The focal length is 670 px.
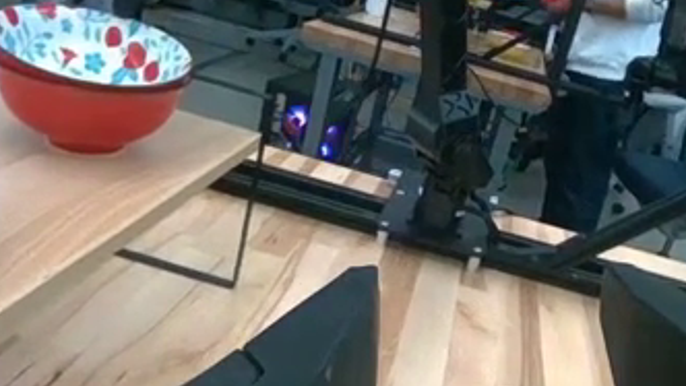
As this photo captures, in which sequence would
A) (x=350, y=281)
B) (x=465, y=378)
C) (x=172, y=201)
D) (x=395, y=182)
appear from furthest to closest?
(x=395, y=182)
(x=465, y=378)
(x=172, y=201)
(x=350, y=281)

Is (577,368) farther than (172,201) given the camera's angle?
Yes

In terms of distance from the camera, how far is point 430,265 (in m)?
0.730

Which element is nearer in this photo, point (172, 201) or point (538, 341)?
point (172, 201)

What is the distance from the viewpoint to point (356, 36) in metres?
2.050

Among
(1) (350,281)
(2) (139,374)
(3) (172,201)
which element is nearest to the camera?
(1) (350,281)

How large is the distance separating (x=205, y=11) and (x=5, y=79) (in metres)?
4.709

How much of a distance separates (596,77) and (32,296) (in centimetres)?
202.9

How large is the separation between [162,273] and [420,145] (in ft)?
0.956

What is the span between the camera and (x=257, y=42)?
193.24 inches

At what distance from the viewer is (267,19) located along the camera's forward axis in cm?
471.8

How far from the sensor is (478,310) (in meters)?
0.658

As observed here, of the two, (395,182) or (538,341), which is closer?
(538,341)

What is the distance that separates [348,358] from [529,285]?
68.4 cm

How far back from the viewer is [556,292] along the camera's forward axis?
72.9 cm

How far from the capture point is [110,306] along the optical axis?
0.561m

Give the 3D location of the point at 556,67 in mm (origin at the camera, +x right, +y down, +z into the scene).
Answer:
(677, -398, 2041)

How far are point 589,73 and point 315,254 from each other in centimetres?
165.1

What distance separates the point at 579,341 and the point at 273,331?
2.036ft

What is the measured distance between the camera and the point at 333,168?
2.983 feet

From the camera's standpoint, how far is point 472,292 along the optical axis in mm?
693

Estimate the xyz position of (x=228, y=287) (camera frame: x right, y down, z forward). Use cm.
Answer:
(-9.9, 8.4, 61.3)

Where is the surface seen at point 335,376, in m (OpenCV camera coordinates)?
(-0.001, 0.021, 0.077)
